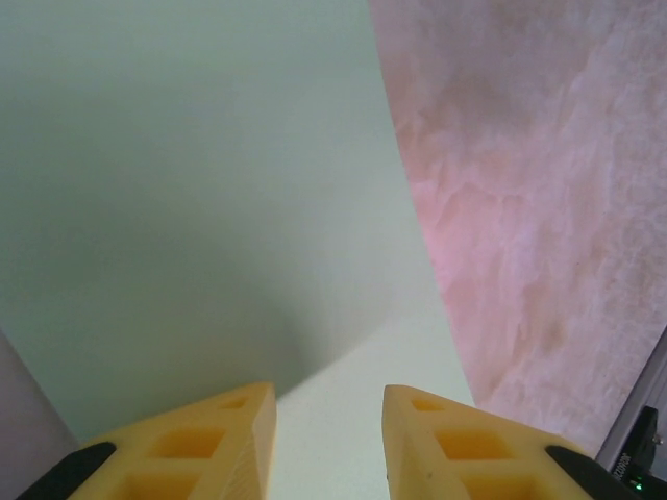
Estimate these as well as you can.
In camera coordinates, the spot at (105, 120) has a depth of 7.3 centimetres.
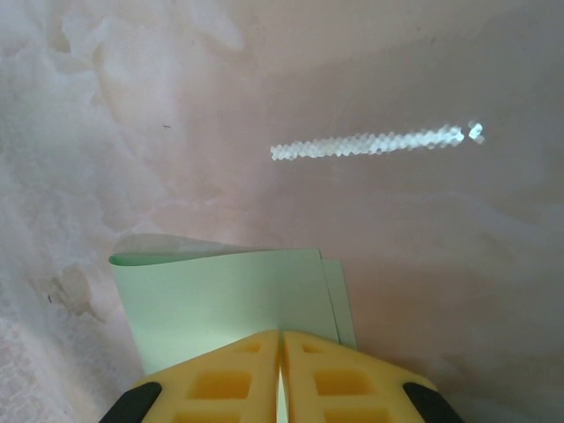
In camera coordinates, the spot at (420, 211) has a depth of 6.3 centimetres.
